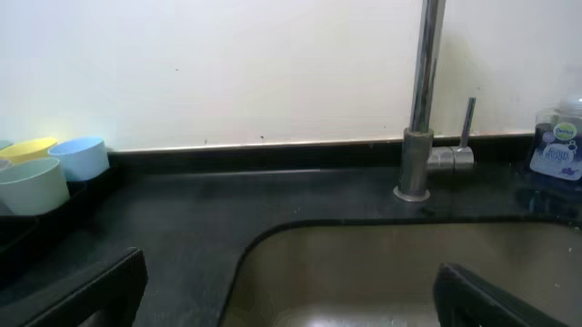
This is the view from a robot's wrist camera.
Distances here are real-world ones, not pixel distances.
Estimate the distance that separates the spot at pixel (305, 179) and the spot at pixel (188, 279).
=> ~0.237 m
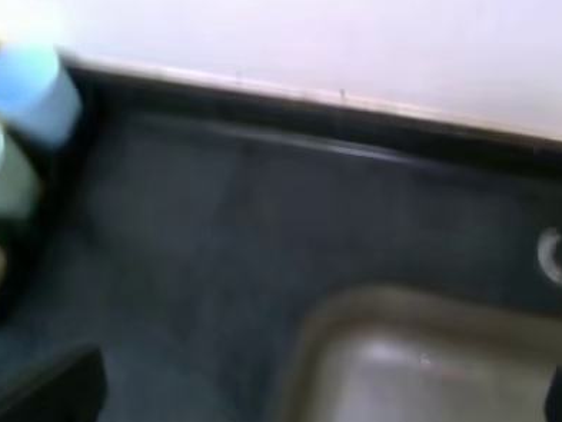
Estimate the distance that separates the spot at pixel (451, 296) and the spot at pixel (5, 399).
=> ~0.375 m
